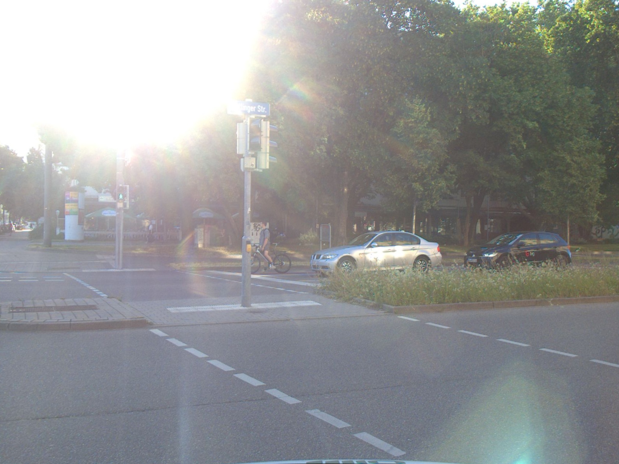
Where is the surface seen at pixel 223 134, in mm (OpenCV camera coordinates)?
(-3945, -4232, 28568)

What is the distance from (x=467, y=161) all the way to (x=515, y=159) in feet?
8.61

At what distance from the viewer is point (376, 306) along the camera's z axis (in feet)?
35.6

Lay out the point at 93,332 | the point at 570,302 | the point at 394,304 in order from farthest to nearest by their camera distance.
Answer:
the point at 570,302 → the point at 394,304 → the point at 93,332

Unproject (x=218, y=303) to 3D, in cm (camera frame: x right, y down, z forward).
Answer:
(-166, 124, 1139)

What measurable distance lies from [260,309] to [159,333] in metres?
2.47

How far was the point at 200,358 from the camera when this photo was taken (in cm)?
703

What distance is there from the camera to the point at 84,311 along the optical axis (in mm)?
9688

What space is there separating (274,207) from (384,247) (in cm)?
3973

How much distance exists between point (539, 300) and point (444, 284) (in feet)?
5.89

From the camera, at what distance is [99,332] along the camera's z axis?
28.0ft

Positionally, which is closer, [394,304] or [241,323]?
[241,323]

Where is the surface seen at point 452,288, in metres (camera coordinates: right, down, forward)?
(2.62, 0.99, 11.43)

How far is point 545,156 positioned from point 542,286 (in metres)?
25.3

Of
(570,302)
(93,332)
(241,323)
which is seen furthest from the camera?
(570,302)

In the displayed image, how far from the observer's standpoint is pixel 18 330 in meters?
8.36

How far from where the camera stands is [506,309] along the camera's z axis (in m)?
11.0

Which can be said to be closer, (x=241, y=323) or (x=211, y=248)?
(x=241, y=323)

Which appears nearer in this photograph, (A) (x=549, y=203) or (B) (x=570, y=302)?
(B) (x=570, y=302)

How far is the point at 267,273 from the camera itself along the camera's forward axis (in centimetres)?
2210

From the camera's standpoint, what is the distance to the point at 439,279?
456 inches

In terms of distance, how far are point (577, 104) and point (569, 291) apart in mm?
25279

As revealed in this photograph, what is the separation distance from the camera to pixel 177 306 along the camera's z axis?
11020 mm
